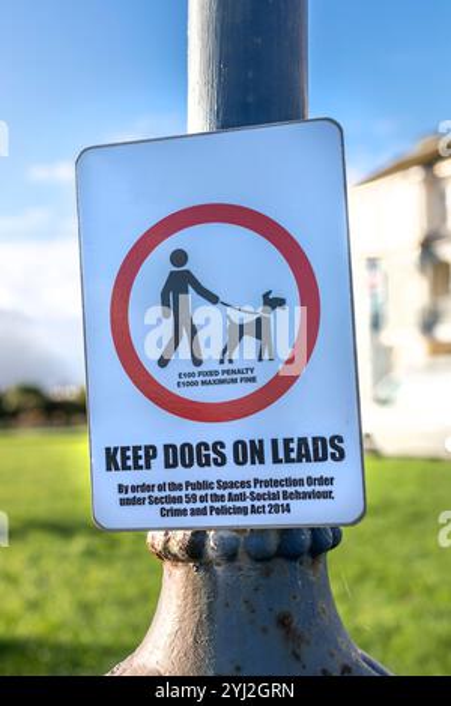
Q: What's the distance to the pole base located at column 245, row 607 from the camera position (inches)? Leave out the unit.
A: 52.9
